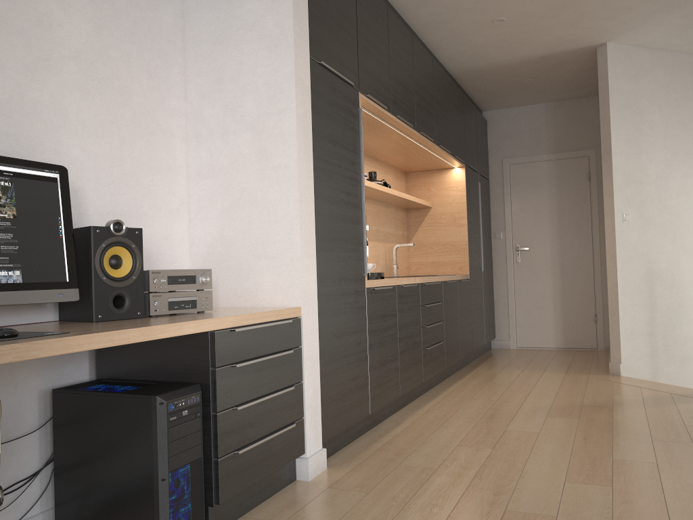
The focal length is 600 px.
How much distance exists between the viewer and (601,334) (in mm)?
6334

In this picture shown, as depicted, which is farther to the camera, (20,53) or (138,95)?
(138,95)

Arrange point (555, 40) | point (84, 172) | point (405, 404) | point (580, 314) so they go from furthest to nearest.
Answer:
1. point (580, 314)
2. point (555, 40)
3. point (405, 404)
4. point (84, 172)

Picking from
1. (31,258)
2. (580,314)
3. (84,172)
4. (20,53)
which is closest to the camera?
(31,258)

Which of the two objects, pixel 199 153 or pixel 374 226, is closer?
pixel 199 153

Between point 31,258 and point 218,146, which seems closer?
point 31,258

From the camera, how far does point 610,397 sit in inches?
159

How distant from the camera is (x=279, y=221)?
2.67m

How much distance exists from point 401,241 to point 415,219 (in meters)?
0.31

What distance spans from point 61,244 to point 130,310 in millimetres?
325

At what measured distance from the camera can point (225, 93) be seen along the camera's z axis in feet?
9.16

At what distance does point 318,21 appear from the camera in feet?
9.49

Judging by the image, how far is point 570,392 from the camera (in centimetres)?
424

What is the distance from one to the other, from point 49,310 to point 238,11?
1568mm

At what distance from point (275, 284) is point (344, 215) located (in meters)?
0.61

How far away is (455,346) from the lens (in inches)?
200

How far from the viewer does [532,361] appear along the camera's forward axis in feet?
18.7

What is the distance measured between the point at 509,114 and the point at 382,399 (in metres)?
4.41

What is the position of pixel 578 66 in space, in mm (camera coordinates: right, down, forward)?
(2101, -1752, 5423)

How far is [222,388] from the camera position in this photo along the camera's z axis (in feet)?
6.80

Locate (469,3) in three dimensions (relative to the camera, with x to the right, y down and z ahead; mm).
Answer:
(834, -1745, 4077)

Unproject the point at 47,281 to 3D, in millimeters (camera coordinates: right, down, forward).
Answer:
(-959, 68, 1925)

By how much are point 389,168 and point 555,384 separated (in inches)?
92.6
